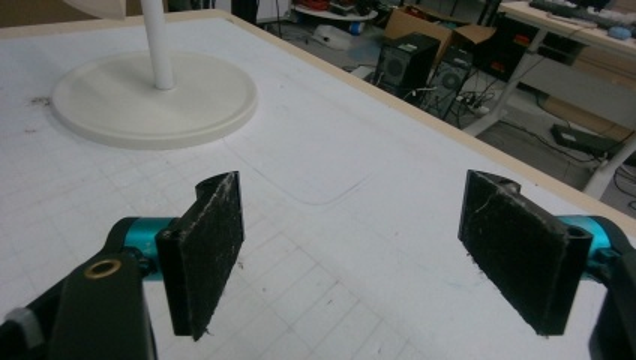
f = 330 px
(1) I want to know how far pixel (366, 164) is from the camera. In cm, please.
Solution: 34.3 cm
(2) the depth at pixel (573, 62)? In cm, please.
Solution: 157.8 cm
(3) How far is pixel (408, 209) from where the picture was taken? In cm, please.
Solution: 30.1 cm
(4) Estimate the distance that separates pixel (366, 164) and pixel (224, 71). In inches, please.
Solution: 9.1 in
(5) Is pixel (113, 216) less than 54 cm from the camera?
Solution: yep
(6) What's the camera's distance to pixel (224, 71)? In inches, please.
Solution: 16.8 in
